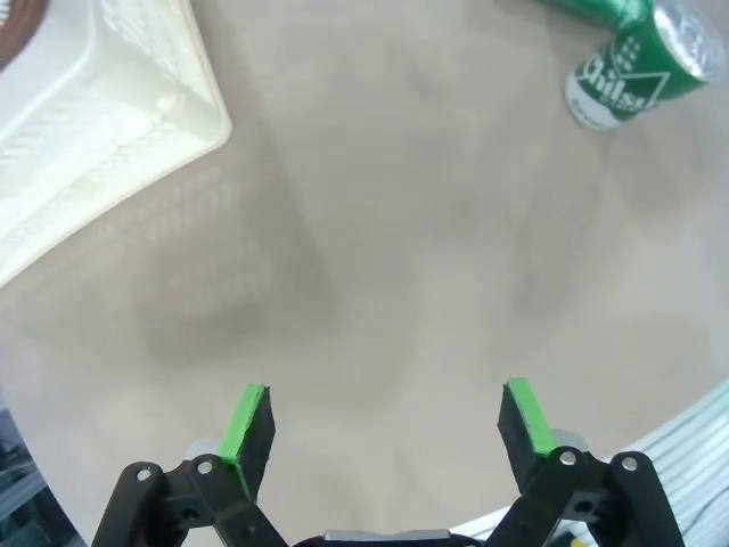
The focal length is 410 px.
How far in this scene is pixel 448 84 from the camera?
0.882 ft

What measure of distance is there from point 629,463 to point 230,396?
281mm

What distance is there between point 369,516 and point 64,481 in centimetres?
33.0

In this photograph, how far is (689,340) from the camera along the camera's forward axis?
10.94 inches

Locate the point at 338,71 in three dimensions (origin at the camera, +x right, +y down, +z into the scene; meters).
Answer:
(-0.018, -0.151, 0.272)

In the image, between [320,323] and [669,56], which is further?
[320,323]

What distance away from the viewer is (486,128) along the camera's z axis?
270 mm

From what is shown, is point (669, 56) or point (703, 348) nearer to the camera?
point (669, 56)

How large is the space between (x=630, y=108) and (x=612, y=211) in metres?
0.087

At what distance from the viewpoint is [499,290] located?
28.2 cm

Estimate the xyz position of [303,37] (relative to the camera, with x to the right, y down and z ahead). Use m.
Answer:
(-0.045, -0.182, 0.271)

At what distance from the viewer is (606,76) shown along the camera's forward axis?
0.661ft

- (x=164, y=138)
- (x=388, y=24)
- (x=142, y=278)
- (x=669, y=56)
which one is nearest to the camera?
(x=669, y=56)

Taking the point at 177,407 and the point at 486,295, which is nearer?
the point at 486,295

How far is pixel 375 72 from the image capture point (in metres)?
0.271

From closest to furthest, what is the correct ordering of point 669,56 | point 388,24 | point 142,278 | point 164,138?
point 669,56 < point 164,138 < point 388,24 < point 142,278

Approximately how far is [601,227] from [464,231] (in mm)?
109

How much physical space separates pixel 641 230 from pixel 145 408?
43.1 cm

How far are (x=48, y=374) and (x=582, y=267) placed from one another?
479mm

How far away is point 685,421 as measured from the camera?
0.285 meters

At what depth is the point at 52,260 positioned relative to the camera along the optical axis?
299 mm

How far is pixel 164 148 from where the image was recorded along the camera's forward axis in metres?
0.240

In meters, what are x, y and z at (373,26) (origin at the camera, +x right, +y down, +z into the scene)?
(0.007, -0.188, 0.267)
